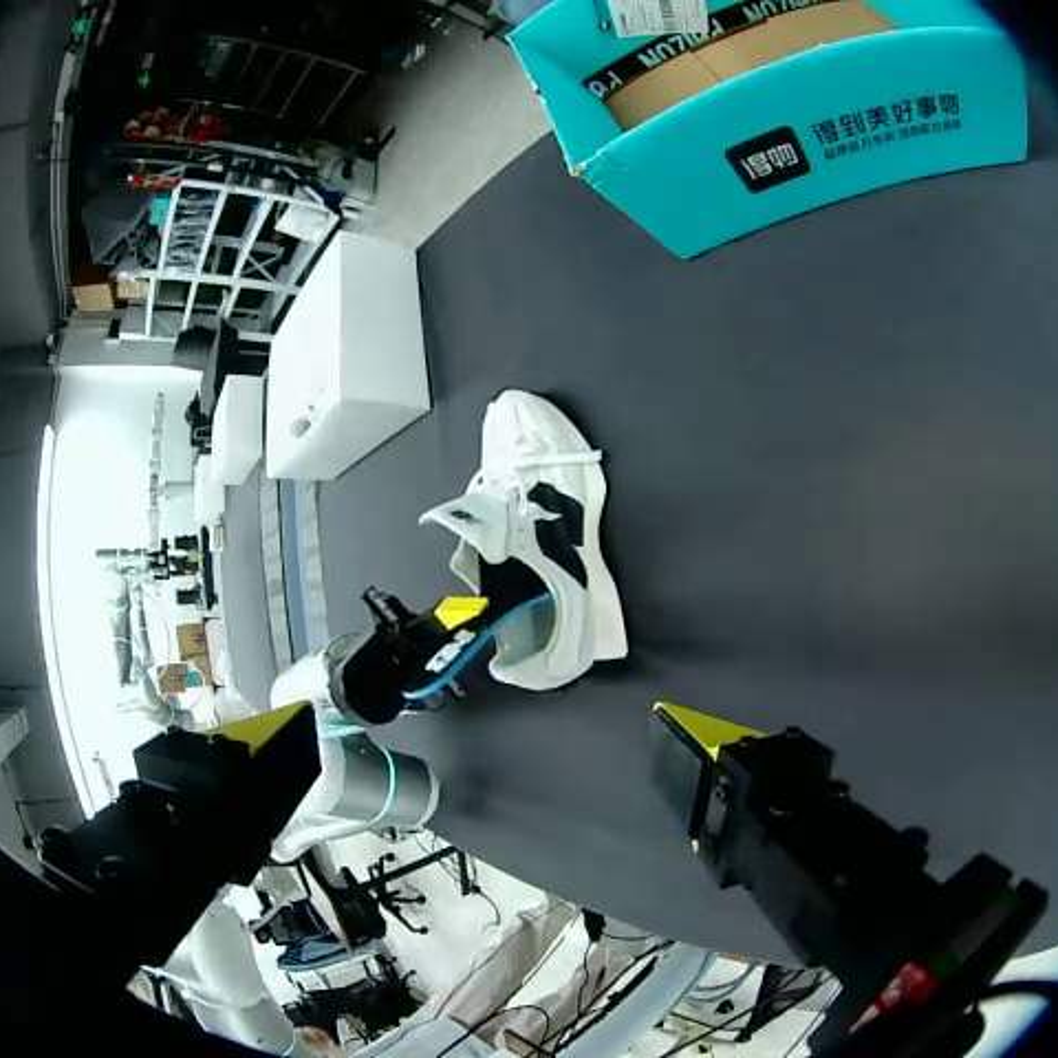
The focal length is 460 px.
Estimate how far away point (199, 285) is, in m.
3.464
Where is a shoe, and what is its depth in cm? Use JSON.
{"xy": [527, 512], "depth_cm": 39.1}
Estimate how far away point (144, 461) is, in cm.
363.0
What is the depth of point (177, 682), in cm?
349.3
